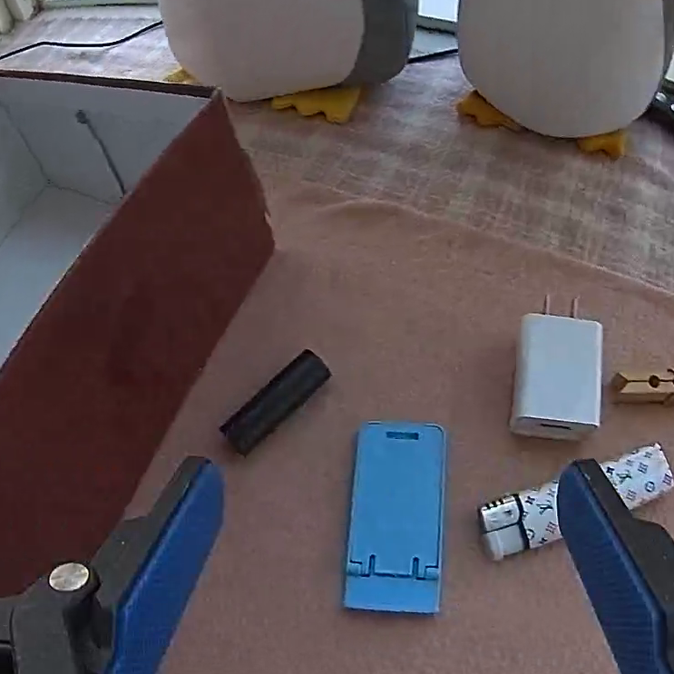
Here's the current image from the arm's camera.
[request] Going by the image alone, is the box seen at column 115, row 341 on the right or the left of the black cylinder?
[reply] Left
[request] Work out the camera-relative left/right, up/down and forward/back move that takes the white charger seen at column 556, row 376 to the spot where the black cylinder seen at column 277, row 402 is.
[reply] 114 millimetres left, 12 millimetres down and 10 millimetres forward
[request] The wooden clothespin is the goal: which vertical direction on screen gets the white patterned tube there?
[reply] Up
